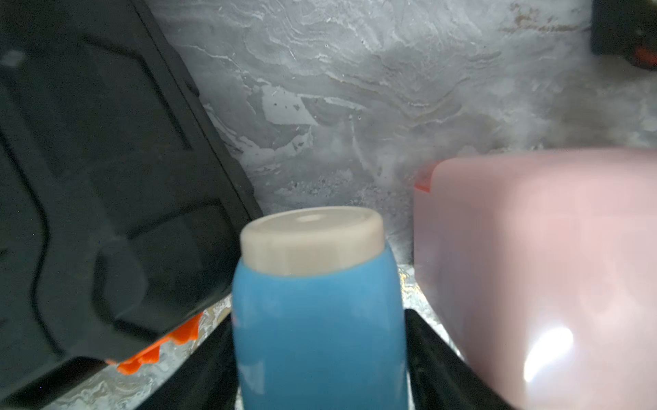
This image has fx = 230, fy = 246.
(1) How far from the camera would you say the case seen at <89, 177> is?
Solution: roughly 6.5 centimetres
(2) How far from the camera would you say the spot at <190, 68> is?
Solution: roughly 13.8 centimetres
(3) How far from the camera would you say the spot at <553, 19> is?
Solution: roughly 11.8 centimetres
